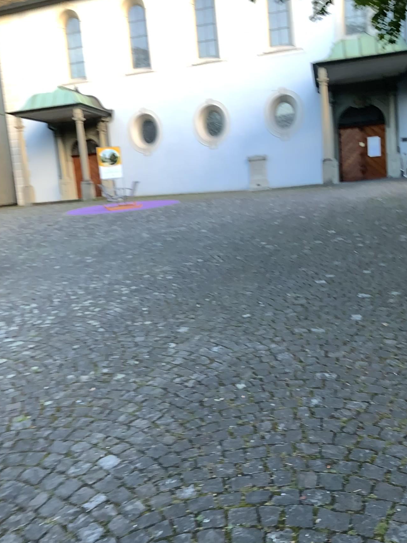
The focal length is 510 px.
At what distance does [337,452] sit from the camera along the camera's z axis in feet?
7.19

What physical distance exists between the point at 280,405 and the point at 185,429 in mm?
509

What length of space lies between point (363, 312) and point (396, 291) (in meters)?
0.64

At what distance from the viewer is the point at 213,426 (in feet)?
8.23

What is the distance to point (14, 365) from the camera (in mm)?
3682

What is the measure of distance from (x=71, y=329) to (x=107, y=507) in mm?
2504

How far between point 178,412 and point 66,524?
85 cm

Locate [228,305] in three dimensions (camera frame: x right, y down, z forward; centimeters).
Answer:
(22, 31, 458)

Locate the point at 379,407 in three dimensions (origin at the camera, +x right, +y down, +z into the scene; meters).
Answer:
(0.87, 0.67, 2.51)

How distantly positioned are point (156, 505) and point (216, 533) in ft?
0.96

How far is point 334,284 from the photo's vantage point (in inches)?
192

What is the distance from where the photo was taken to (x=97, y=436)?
2559 mm

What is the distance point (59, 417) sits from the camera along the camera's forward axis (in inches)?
110

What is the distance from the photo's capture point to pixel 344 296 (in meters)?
4.45

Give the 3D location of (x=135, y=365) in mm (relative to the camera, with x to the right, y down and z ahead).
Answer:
(-455, 625, 3425)

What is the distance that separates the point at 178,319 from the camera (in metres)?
4.31

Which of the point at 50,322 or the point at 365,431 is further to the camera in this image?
the point at 50,322

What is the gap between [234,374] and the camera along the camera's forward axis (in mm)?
3083

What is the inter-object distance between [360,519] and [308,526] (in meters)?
0.19
